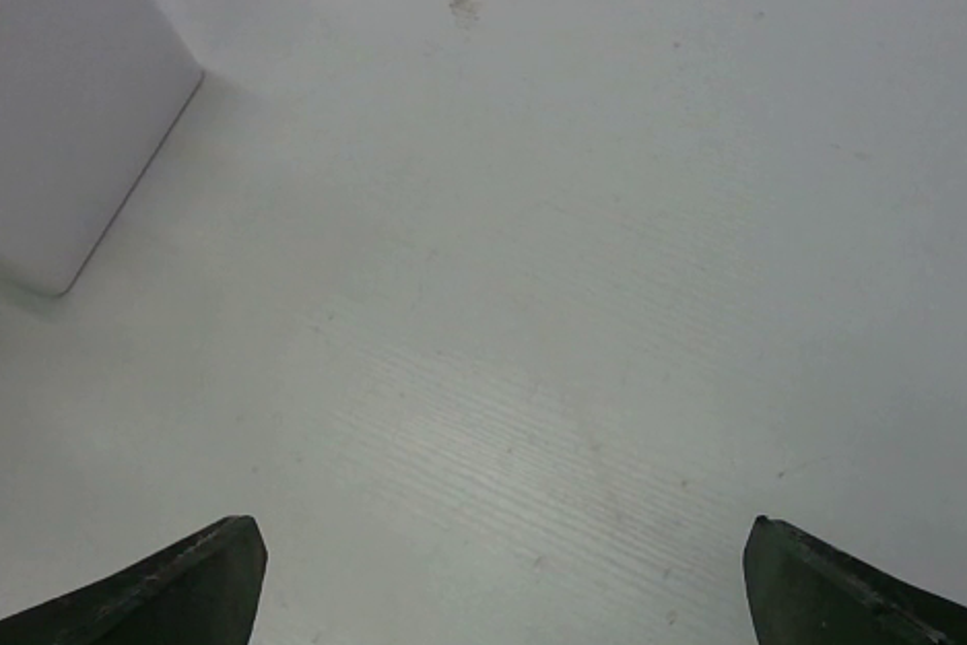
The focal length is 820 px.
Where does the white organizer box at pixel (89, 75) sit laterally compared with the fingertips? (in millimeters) Left: 178 millimeters
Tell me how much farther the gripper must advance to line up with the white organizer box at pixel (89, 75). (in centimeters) 25.7 centimeters
